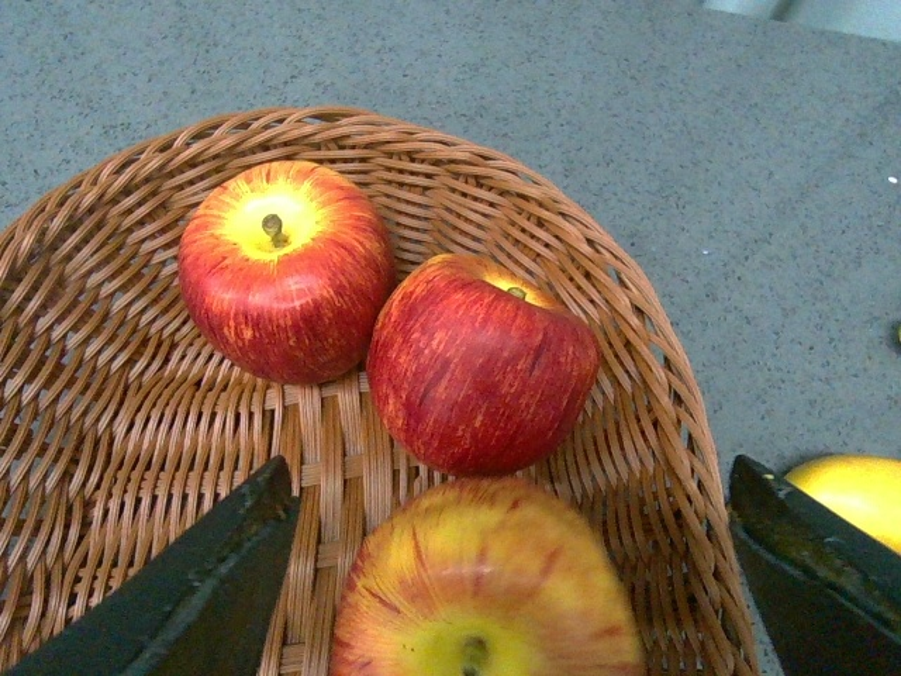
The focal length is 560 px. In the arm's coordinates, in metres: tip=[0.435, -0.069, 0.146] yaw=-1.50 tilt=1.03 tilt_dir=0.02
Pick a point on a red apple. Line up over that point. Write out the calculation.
Red apple: pixel (286, 264)
Going straight down, the gripper lands at: (466, 519)
Error right in the picture ≈ -0.054 m
Error up in the picture ≈ 0.071 m
Picture right, in the arm's axes = (cos(yaw), sin(yaw)) = (cos(-1.50), sin(-1.50)) = (0.071, -0.997)
Picture up, in the arm's axes = (-sin(yaw), cos(yaw)) = (0.997, 0.071)
Move = error right × picture right + error up × picture up = -0.054 × (0.071, -0.997) + 0.071 × (0.997, 0.071) = (0.067, 0.059) m
New position = tip + move = (0.435, -0.069) + (0.067, 0.059) = (0.502, -0.010) m
Distance to move = √(0.067² + 0.059²) = 0.089 m
Already lined up (within 0.02 m)? 0.089 ≥ 0.02, so no
